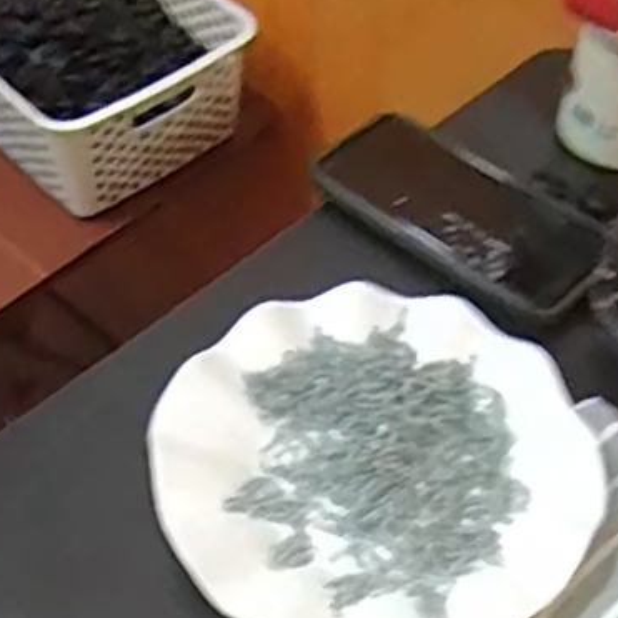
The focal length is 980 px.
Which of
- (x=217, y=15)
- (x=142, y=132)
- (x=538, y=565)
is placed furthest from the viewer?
(x=217, y=15)

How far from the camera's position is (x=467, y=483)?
430mm

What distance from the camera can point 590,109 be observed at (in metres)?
0.56

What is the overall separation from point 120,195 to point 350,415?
1.482 feet

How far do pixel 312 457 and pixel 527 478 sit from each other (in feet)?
0.31

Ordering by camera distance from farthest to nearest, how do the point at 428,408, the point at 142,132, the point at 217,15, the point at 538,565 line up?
the point at 217,15
the point at 142,132
the point at 428,408
the point at 538,565

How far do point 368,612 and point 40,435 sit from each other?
0.18 meters

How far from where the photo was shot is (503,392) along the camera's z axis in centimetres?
45.8

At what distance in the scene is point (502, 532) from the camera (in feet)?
1.35

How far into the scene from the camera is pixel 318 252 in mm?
535

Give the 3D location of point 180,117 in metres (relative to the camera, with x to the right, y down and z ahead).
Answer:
(-0.106, -0.158, 0.825)

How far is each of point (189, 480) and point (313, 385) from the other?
0.08m

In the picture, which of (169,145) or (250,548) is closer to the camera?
(250,548)

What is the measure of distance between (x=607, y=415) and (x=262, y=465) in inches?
6.34

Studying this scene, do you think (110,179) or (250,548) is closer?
(250,548)

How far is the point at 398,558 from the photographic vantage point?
0.41m

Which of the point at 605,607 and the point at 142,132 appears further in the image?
the point at 142,132

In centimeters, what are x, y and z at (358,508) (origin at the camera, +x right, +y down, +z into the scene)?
(2.2, 8.6, 41.9)

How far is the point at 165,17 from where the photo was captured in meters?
0.89

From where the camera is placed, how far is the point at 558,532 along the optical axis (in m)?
0.41

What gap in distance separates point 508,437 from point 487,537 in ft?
0.17

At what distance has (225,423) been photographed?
1.440ft

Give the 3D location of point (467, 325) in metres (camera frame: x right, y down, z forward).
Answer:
(0.075, 0.008, 0.472)
